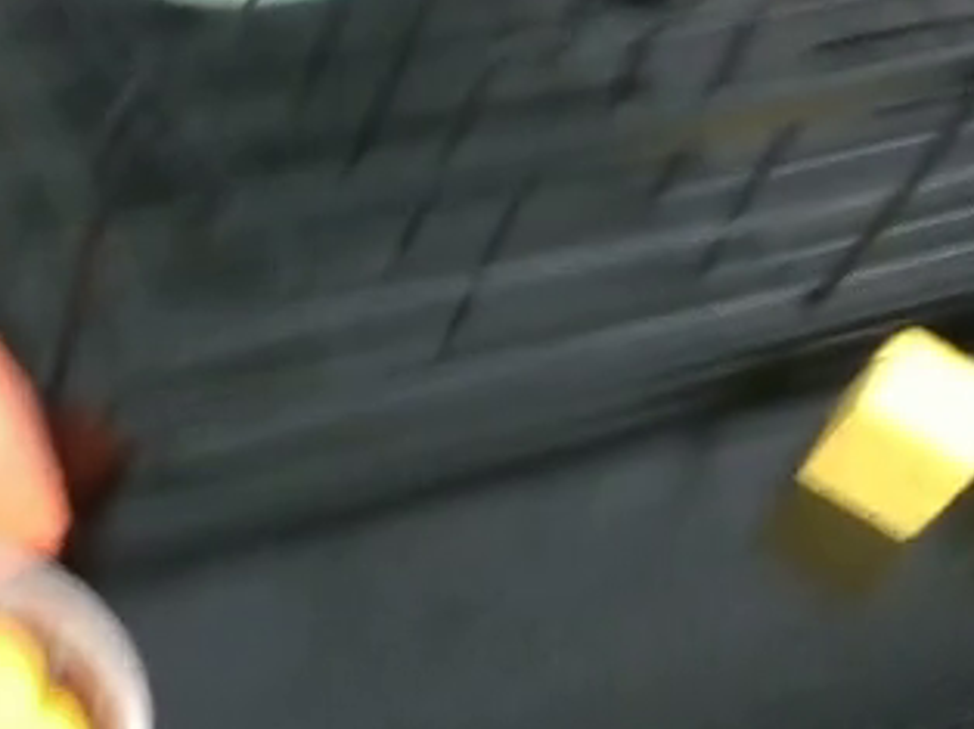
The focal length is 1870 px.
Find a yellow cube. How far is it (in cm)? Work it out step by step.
Pixel: (916, 426)
Edges: (863, 518), (961, 356)
Size in the image = sqrt((961 - 863)**2 + (518 - 356)**2) = 189 px
Real size ~ 5.1 cm
Depth = focal length * real size / size in the image = 1870 * 5.1 / 189 = 50.5 cm
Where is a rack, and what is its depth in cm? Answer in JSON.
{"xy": [373, 299], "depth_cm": 51.3}
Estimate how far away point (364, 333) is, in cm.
50.5
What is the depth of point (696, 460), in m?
0.538
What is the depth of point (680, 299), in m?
0.541
